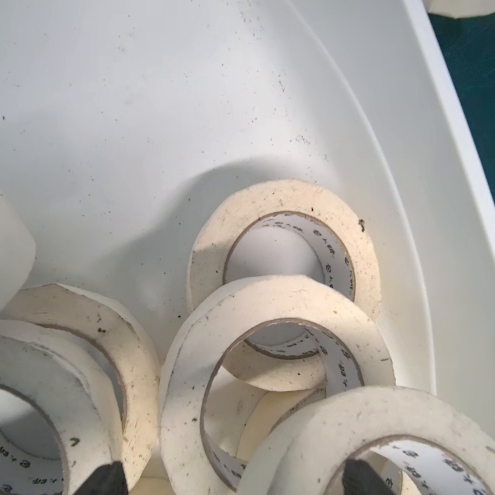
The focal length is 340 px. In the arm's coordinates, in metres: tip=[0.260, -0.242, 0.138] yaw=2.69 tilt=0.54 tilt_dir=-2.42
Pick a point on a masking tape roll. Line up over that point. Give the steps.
Masking tape roll: at (254, 302)
Spot straight below the gripper: (210, 391)
Offset right in the image ≈ 0.019 m
Offset up in the image ≈ 0.036 m
Image right, in the arm's axes = (cos(yaw), sin(yaw)) = (cos(2.69), sin(2.69)) = (-0.900, 0.436)
Image up, in the arm's axes = (-sin(yaw), cos(yaw)) = (-0.436, -0.900)
Move = offset right × image right + offset up × image up = 0.019 × (-0.900, 0.436) + 0.036 × (-0.436, -0.900) = (-0.033, -0.024) m
Target = tip + move = (0.260, -0.242) + (-0.033, -0.024) = (0.227, -0.266) m
Distance to move = √((-0.033)² + (-0.024)²) = 0.041 m
Lined up already (within 0.02 m)? 0.041 ≥ 0.02, so no
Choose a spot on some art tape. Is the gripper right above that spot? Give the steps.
Art tape: at (93, 317)
Spot straight below the gripper: (210, 391)
Offset right in the image ≈ -0.054 m
Offset up in the image ≈ 0.028 m
Image right, in the arm's axes = (cos(yaw), sin(yaw)) = (cos(2.69), sin(2.69)) = (-0.900, 0.436)
Image up, in the arm's axes = (-sin(yaw), cos(yaw)) = (-0.436, -0.900)
Move = offset right × image right + offset up × image up = -0.054 × (-0.900, 0.436) + 0.028 × (-0.436, -0.900) = (0.036, -0.049) m
Target = tip + move = (0.260, -0.242) + (0.036, -0.049) = (0.296, -0.291) m
Distance to move = √(0.036² + (-0.049)²) = 0.061 m
Lined up (within 0.02 m)? 0.061 ≥ 0.02, so no
